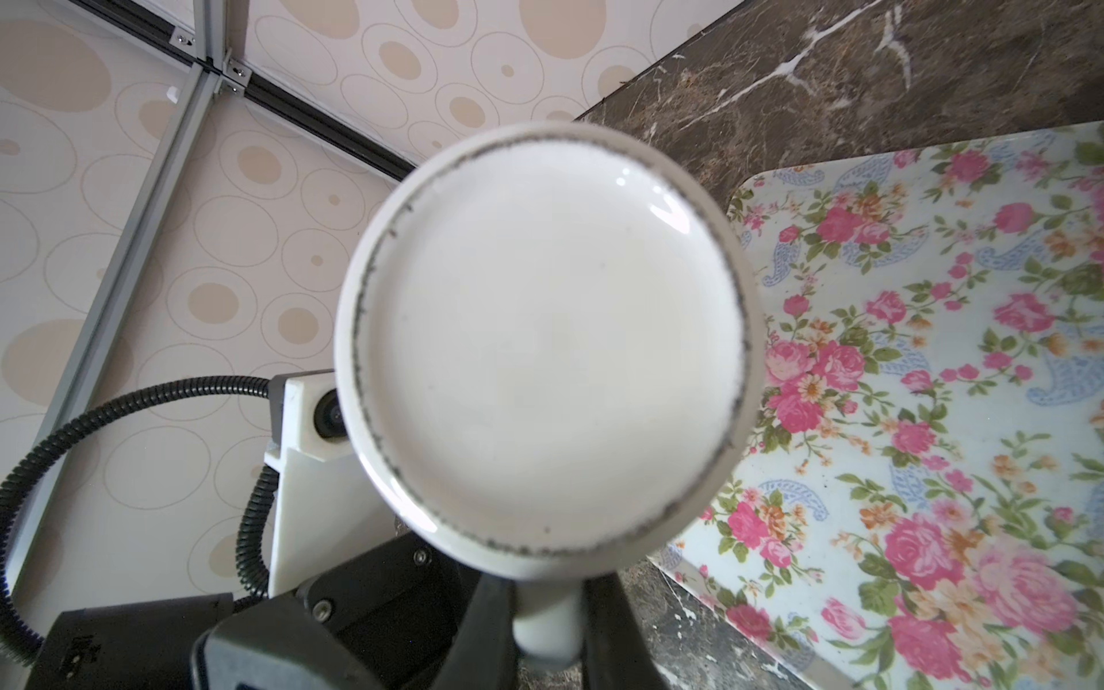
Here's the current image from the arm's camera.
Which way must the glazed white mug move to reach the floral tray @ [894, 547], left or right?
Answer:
right
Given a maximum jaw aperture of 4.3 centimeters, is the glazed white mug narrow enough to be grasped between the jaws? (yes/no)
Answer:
no
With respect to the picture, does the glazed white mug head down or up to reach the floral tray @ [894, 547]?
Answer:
down
